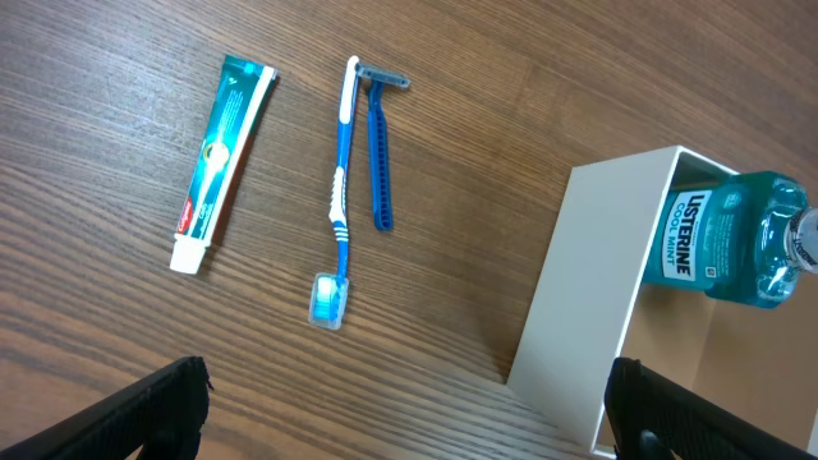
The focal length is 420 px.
Operator: Does the toothbrush near column 330, row 286 appear on the left or right relative to the tool tip?
Robot: Left.
Operator: aligned with the blue razor near column 385, row 77 within 3 centimeters?
Robot: No.
Operator: Determine if the blue-green bottle is positioned left of the end effector.
Robot: No.
